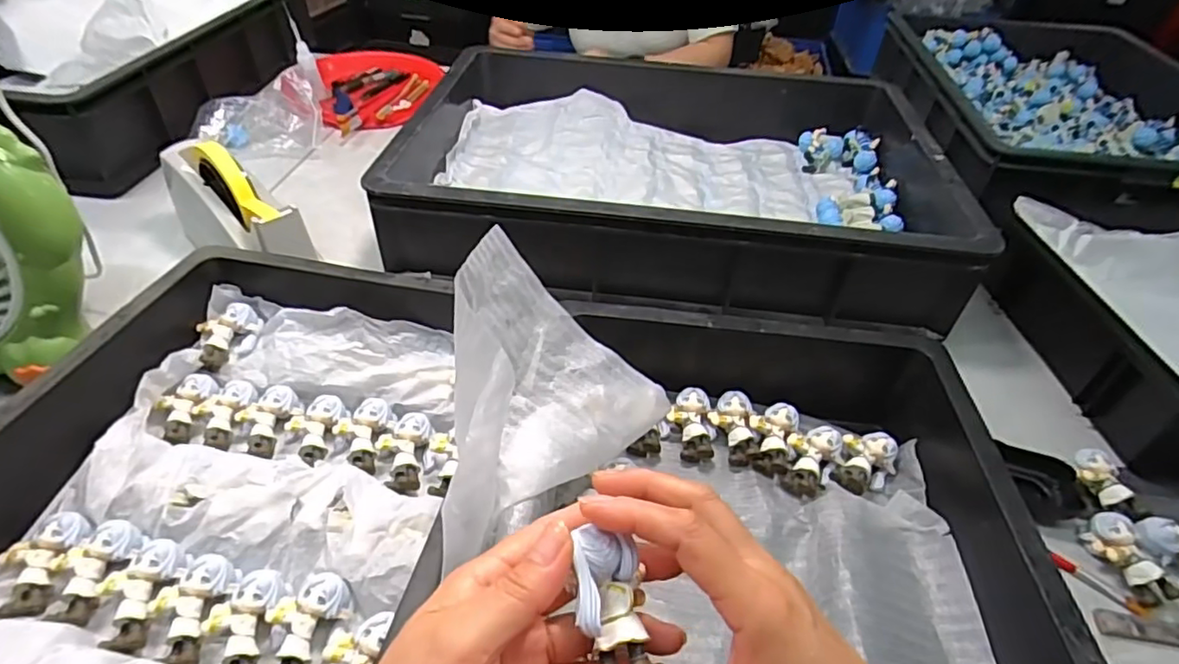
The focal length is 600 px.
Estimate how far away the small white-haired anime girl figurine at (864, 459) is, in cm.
47.2
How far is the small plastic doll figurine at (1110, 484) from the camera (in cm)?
46.5
